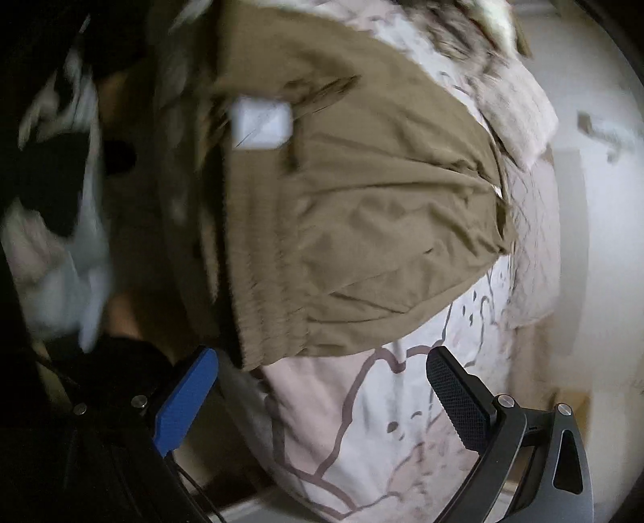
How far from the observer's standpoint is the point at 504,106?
19.45 inches

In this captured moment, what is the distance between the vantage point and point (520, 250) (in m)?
0.68

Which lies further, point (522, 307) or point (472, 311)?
point (522, 307)

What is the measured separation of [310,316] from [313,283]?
0.03 metres

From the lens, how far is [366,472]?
23.7cm

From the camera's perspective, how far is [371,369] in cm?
23.5

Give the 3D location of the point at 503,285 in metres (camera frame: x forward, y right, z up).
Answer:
(0.639, 0.561, -0.041)

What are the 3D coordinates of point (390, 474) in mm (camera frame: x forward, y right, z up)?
(276, 98, -310)

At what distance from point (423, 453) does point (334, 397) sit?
33.5cm

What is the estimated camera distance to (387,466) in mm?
267

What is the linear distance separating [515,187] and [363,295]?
0.83 metres

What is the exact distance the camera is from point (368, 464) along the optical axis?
239 mm

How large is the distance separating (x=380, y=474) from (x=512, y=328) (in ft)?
2.84

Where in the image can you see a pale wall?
[595, 250]

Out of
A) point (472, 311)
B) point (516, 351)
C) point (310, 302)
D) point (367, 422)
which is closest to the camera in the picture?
point (310, 302)

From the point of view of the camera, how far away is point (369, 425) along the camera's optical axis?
0.775ft

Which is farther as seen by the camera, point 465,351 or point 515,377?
point 515,377

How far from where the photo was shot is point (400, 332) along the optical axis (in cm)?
26.5
